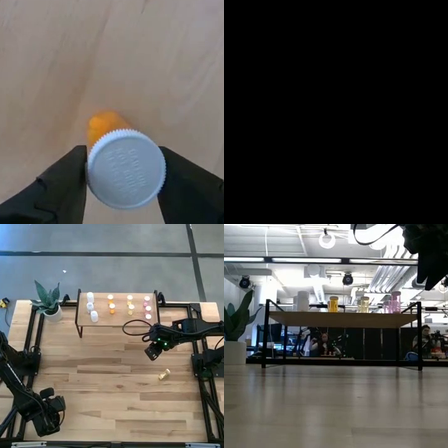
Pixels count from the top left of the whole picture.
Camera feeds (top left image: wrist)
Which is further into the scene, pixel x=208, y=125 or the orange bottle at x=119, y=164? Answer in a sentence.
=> Pixel x=208, y=125 is deeper.
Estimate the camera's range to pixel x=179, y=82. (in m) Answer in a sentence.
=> The depth is 0.163 metres.
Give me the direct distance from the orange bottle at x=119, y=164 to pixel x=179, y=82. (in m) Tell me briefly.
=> About 0.091 metres, straight-line.
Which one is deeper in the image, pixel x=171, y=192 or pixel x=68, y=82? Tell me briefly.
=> Farther: pixel x=68, y=82
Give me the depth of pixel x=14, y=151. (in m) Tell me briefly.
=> Depth: 0.156 metres.
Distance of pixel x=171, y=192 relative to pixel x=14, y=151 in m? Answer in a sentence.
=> They're about 0.103 metres apart.
